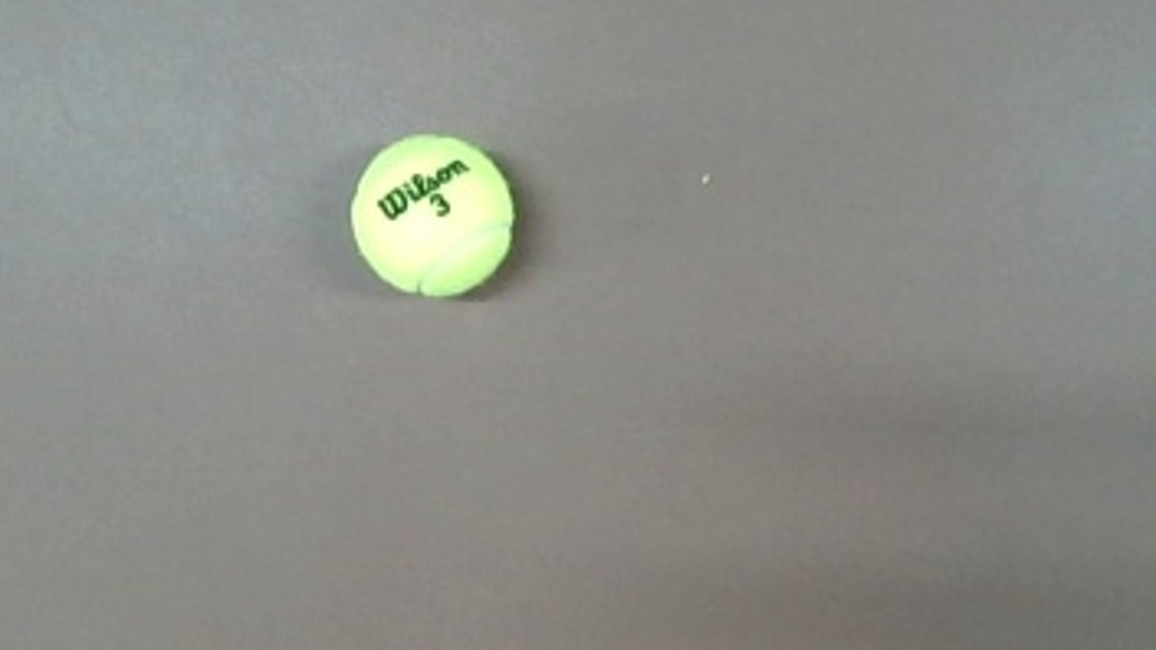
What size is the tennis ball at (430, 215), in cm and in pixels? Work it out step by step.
Real size ≈ 6.7 cm
Edge pixels: (353, 215), (513, 215)
Size in pixels = 513 - 353 = 160 px
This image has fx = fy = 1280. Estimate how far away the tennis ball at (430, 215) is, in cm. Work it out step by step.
Depth = focal length · real size / size in pixels = 1280 · 6.7 / 160 = 53.6 cm
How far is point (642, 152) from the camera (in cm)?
58.0
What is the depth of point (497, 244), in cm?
54.0
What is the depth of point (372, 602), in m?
0.615
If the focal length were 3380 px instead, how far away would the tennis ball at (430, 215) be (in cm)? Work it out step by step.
Depth = focal length · real size / size in pixels = 3380 · 6.7 / 160 = 141.5 cm
